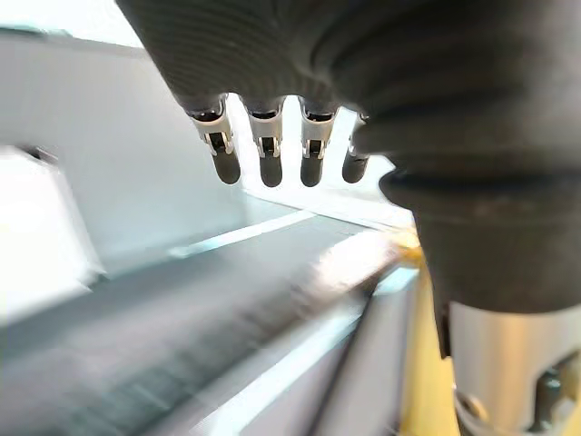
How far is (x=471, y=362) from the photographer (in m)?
0.076

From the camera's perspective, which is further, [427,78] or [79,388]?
[79,388]

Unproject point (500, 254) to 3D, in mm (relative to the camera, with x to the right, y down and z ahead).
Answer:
(43, 6, 58)

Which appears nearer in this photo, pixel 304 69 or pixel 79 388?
pixel 304 69

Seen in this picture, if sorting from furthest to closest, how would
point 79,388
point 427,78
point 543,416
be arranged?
point 79,388, point 543,416, point 427,78

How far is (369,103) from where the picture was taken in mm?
63

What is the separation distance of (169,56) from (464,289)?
0.294 ft

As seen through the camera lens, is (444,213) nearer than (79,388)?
Yes

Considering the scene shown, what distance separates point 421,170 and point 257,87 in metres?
0.048

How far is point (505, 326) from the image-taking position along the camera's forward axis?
6.4 cm

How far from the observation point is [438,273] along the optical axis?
76mm

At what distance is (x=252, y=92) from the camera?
0.249ft

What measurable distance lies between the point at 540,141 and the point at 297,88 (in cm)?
5.6

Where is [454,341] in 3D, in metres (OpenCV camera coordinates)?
(0.045, 0.033, 0.080)

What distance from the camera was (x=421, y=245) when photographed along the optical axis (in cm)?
7.8

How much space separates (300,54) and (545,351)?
3.49 inches

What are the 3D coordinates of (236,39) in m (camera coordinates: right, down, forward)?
(-0.013, -0.039, 0.058)

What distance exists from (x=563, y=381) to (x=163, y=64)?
12.5cm

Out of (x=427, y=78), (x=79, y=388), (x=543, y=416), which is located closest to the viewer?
(x=427, y=78)

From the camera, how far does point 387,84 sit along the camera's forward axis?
0.055m

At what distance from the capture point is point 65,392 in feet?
0.986

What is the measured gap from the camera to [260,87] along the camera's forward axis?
0.074 metres
